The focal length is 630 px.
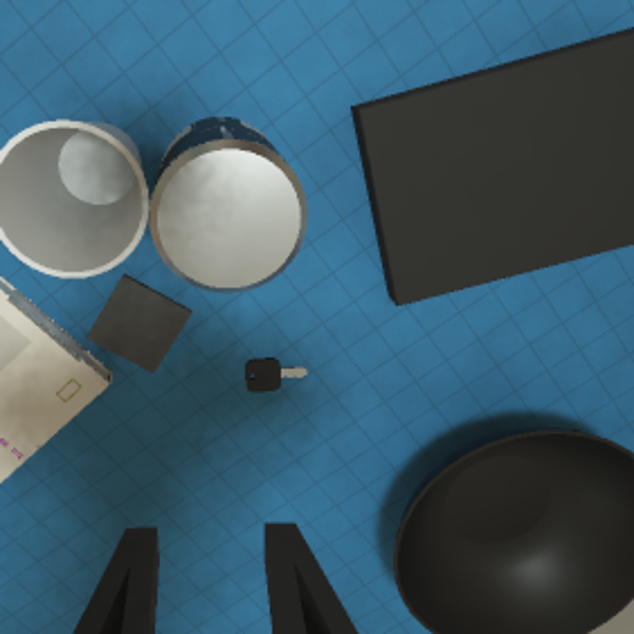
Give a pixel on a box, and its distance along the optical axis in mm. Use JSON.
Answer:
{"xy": [520, 165], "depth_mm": 396}

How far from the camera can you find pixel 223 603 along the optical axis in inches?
20.49

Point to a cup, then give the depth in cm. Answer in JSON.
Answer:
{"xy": [68, 196], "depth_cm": 36.1}

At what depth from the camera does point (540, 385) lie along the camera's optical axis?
1.602 ft

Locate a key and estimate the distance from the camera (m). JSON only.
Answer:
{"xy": [268, 374], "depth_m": 0.442}

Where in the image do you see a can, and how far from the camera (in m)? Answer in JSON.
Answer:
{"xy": [225, 207], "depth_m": 0.283}

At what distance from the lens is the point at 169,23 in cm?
34.4

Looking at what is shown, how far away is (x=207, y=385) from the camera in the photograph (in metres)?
0.441

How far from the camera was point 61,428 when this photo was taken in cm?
43.4

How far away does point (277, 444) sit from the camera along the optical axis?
470mm

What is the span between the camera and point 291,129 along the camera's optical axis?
0.382 metres

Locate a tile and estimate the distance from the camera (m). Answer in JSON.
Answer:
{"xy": [138, 324], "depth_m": 0.409}

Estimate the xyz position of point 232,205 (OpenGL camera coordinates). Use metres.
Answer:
(-0.039, 0.051, -0.283)

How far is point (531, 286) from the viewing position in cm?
45.5
